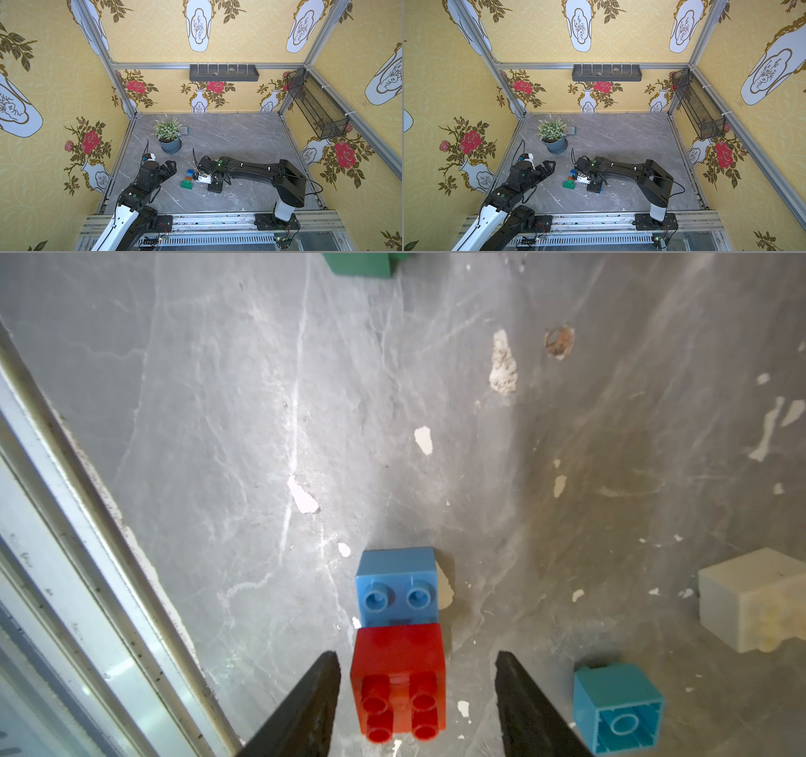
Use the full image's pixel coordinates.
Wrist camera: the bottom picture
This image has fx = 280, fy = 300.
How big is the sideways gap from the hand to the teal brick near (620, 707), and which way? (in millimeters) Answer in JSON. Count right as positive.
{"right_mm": 97}
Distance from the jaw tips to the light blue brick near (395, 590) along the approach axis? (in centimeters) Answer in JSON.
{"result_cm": 2.3}
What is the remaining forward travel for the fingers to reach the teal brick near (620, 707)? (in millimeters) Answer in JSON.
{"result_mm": 18}
